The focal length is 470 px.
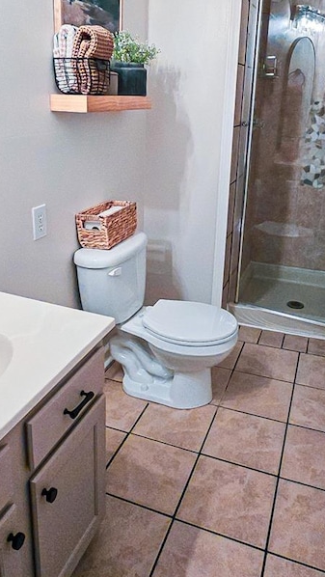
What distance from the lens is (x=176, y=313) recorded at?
2156 millimetres

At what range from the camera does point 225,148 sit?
2414 millimetres

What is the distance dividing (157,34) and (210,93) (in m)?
0.41

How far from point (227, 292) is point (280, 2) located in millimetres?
1736

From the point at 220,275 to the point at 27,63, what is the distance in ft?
5.17

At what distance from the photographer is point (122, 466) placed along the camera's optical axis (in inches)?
74.3

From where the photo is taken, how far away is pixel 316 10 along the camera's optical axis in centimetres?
271

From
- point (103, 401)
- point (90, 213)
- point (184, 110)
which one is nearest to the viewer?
point (103, 401)

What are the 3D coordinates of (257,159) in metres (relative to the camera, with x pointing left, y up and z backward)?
(-0.61, 0.84, -2.98)

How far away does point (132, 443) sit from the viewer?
200 cm

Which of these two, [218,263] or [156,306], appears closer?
[156,306]

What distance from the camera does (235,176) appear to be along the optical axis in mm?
2603

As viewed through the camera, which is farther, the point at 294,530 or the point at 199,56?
the point at 199,56

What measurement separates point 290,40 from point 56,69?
1.85 m

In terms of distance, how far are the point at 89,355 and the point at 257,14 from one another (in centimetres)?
216

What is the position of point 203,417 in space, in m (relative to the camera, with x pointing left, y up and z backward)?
(-0.18, -0.55, -2.16)

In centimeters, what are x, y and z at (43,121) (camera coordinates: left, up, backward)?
(42, 59, -160)

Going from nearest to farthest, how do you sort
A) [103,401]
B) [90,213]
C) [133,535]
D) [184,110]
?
1. [103,401]
2. [133,535]
3. [90,213]
4. [184,110]

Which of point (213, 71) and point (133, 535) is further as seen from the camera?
point (213, 71)

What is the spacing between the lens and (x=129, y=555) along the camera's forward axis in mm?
1574

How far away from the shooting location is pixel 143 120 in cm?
243

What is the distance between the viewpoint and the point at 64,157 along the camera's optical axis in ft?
5.78

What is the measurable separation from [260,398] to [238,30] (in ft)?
5.81
